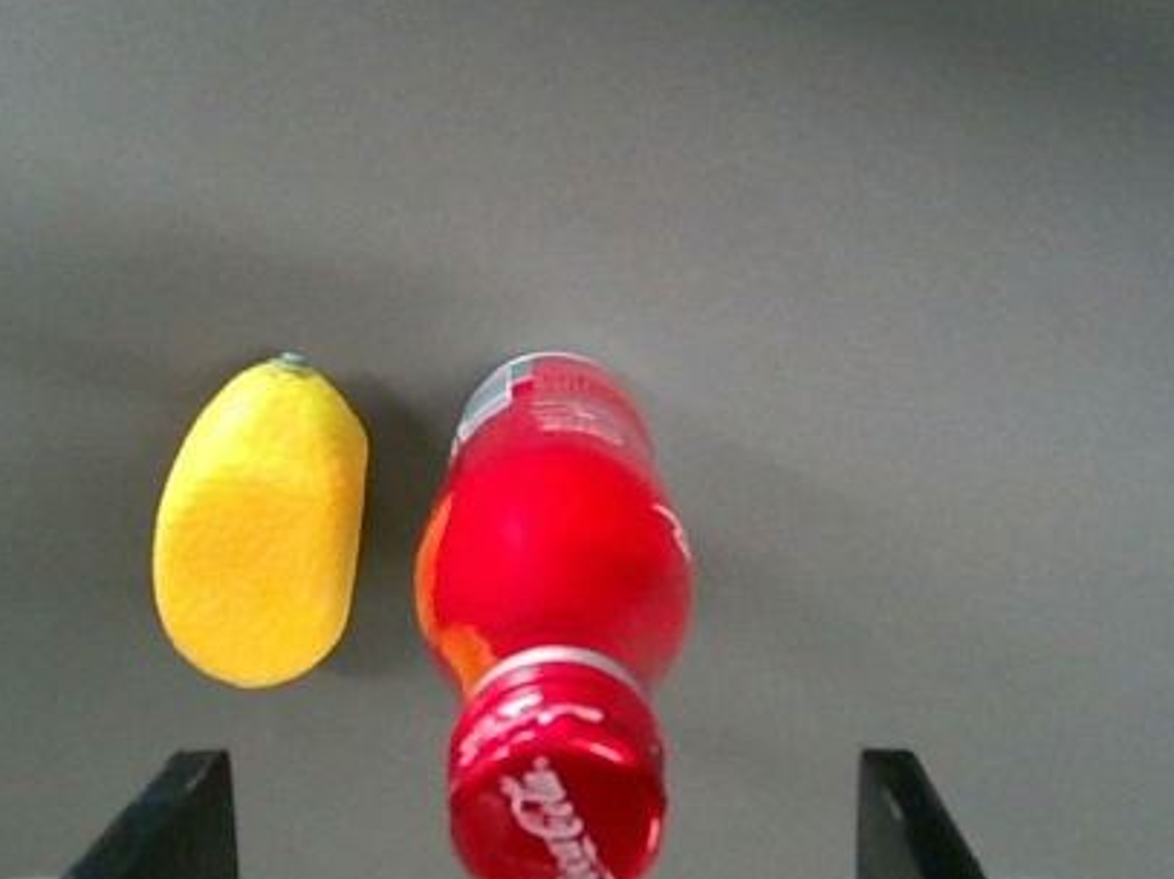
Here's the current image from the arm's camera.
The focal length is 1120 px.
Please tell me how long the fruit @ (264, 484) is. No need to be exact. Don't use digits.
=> Eight centimetres.
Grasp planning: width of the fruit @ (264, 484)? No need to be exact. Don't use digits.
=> Five centimetres.
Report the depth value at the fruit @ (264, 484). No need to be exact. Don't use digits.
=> Twenty-six centimetres.
